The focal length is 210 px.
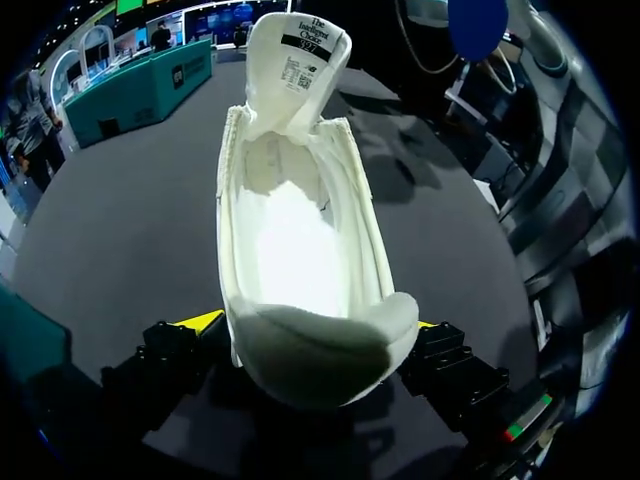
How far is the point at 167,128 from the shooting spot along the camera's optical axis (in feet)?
0.93

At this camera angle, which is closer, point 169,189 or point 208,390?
point 208,390

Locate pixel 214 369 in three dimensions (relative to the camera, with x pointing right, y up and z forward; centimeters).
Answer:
(-7.2, -9.8, 12.3)

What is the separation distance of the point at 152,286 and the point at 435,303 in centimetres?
26.6

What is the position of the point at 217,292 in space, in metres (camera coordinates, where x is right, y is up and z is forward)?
(-0.076, -0.044, 0.157)

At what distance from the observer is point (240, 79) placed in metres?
0.46

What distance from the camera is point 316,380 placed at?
0.06 m

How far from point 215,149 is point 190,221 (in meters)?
0.13

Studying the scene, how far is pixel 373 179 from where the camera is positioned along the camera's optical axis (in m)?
0.26

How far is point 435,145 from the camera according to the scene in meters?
0.36

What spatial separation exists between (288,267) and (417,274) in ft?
0.42

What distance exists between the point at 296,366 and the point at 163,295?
0.15 meters

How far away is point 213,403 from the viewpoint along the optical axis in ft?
0.35

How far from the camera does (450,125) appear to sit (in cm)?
259.6

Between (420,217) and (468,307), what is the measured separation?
12.3cm

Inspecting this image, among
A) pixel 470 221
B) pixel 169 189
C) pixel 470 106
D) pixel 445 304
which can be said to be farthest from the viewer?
pixel 470 106

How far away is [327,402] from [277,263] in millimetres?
107

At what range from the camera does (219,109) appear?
1.081ft

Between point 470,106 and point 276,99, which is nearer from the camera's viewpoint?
point 276,99

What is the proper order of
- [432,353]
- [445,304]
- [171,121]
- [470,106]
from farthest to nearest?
[470,106] → [171,121] → [445,304] → [432,353]

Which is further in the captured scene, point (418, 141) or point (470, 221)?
point (418, 141)

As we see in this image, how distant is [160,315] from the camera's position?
0.14 meters

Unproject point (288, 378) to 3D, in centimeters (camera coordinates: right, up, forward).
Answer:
(-0.8, -5.1, 6.5)
